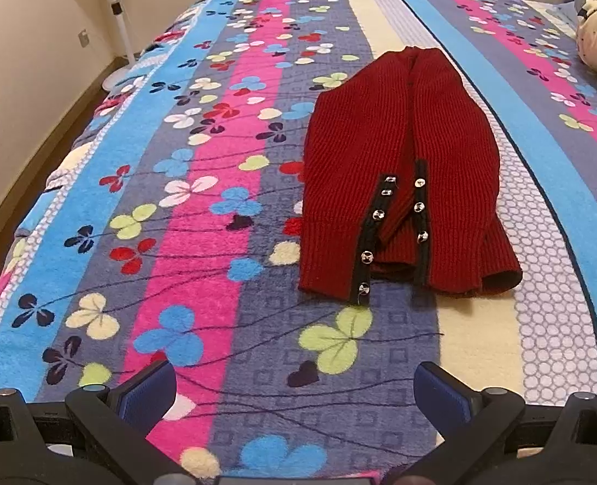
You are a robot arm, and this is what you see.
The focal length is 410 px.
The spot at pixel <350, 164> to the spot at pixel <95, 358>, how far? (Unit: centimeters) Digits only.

39.0

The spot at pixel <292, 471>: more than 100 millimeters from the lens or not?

yes

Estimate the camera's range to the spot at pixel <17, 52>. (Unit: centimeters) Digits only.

126.0

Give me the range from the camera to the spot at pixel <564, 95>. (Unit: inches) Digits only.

29.8

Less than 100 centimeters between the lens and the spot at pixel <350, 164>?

yes

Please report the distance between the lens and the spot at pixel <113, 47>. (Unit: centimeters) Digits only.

195.0

